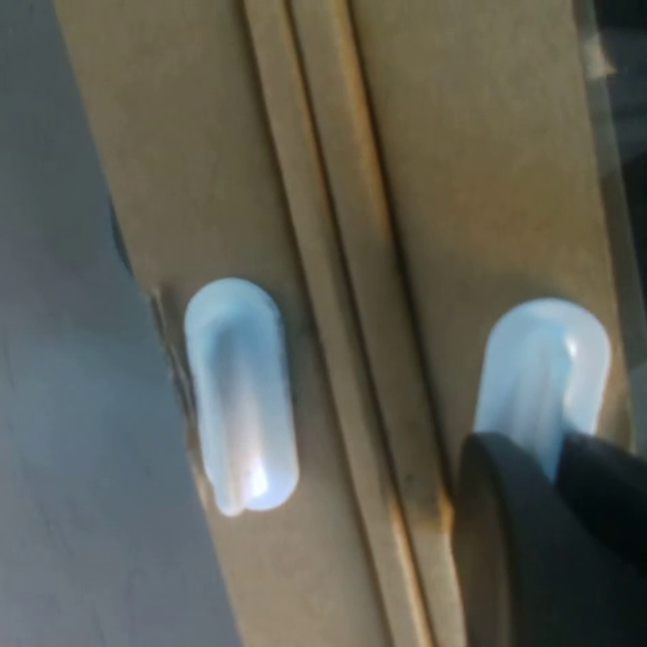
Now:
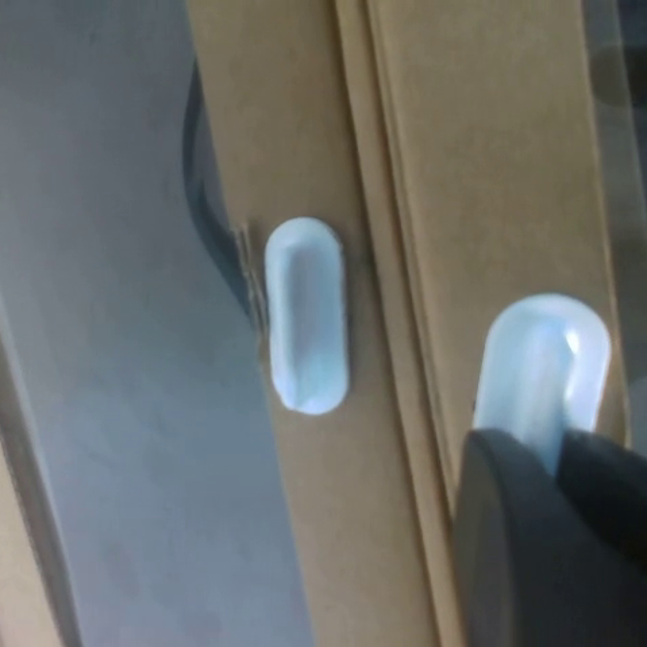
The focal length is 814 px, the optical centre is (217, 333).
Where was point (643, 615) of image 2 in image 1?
on the gripper
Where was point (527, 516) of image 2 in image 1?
on the gripper
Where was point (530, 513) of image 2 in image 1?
on the gripper
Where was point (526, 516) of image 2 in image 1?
on the gripper
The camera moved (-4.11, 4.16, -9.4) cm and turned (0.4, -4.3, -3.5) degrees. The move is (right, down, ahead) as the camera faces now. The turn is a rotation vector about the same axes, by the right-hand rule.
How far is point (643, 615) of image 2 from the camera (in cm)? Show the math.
Same point in image 1: it moves with the camera, so can't triangulate
Estimated depth ~ 4.6 cm
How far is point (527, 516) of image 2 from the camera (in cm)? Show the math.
Same point in image 1: it moves with the camera, so can't triangulate
Estimated depth ~ 7.6 cm
